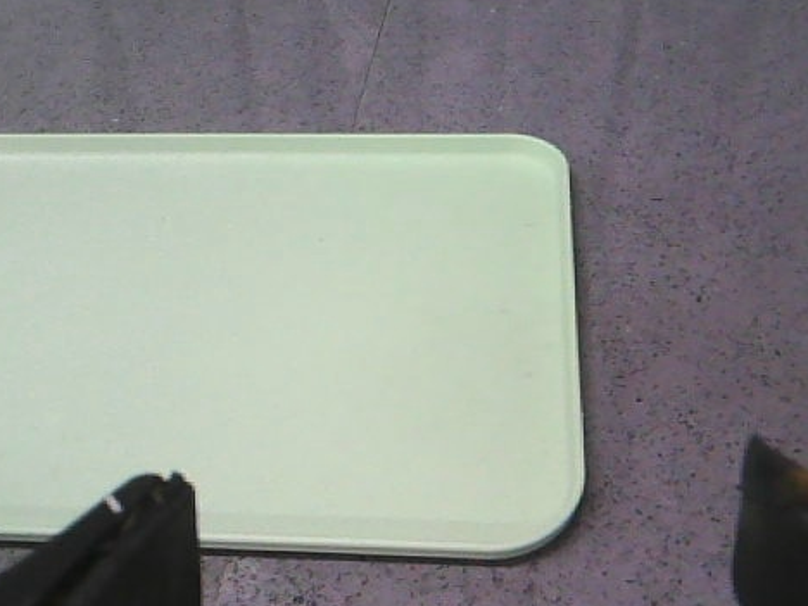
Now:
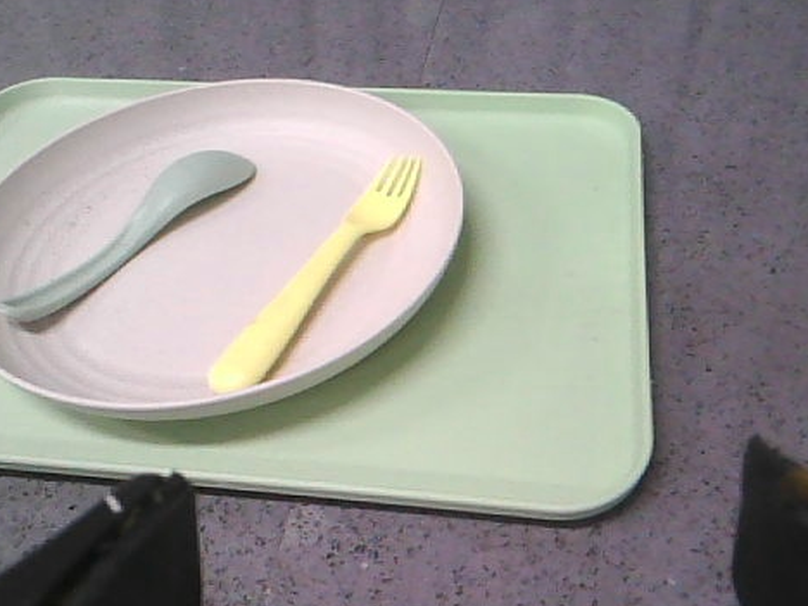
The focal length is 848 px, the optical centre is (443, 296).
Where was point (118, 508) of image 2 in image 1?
on the gripper
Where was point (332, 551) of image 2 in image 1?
[269, 604]
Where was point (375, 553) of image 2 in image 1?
[313, 603]
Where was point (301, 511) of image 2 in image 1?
[237, 565]
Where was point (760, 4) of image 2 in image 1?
[682, 40]
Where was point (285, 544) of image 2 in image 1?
[222, 600]
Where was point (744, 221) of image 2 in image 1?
[671, 252]
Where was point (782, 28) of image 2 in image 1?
[703, 63]
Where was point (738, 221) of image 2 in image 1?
[664, 252]
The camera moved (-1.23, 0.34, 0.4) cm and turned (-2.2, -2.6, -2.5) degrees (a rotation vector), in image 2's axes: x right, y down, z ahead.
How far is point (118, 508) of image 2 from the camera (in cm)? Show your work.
Match in image 1: it moves with the camera, so can't triangulate
Depth ≈ 10.0 cm
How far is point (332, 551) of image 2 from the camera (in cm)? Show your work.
Match in image 1: (269, 604)
Lens distortion: small
Without the rotation = (269, 604) rotated by (2.2, 2.6, 2.5) degrees = (298, 558)
Parallax in x = 298 − 332 = -34 px
Pixels from centre = 298 − 443 = -145 px
Depth = (focal length × move right − pixels from centre × move ahead) ÷ parallax = (848 × (-1.23) − (-145) × 0.4) ÷ (-34) = (-1043.04 − (-58)) ÷ (-34) = -985.04 ÷ (-34) = 29.0 cm
